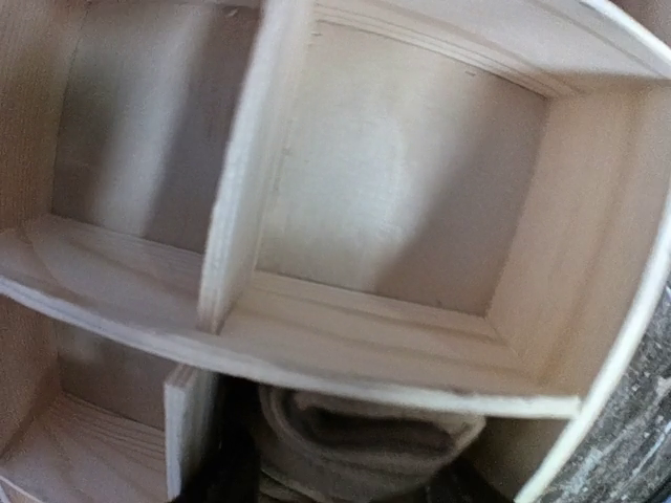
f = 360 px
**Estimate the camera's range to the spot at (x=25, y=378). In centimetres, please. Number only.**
9.4

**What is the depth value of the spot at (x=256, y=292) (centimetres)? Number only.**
8.3

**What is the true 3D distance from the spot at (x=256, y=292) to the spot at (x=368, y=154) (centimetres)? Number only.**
4.6

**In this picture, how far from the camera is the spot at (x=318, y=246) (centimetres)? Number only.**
9.9

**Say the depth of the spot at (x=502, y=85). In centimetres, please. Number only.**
8.7

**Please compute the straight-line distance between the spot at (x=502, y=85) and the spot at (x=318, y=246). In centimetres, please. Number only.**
7.1

